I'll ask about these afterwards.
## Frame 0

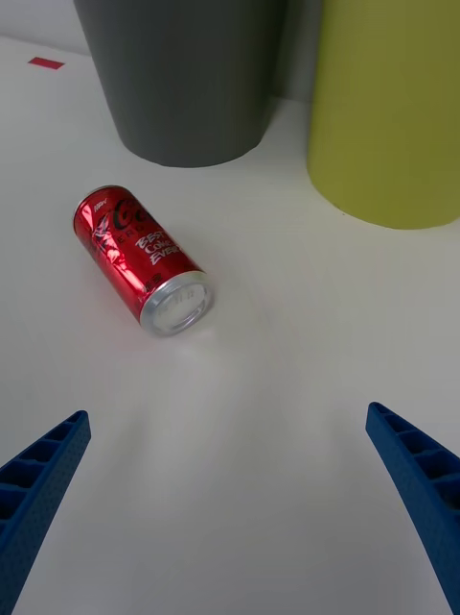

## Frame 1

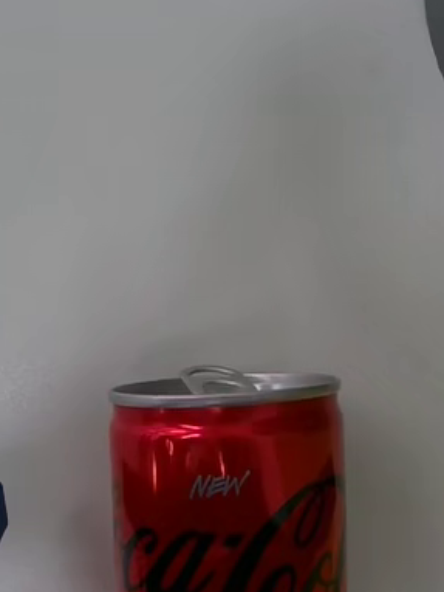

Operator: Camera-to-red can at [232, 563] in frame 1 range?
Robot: Maybe 0.111 m.
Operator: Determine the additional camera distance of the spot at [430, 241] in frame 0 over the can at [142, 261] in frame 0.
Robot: Just about 0.083 m.
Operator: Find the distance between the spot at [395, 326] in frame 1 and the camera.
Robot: Its depth is about 0.173 m.
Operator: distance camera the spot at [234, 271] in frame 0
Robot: The depth is 0.287 m.
